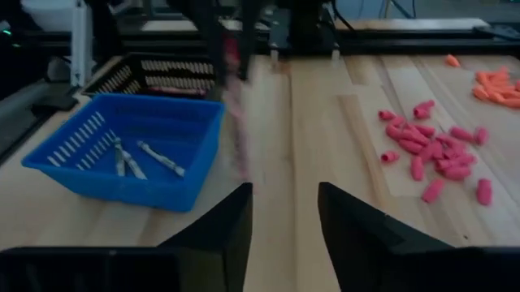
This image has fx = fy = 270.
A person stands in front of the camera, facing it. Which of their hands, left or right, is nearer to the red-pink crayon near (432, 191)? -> Left
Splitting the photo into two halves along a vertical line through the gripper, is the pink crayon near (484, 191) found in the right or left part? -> Right
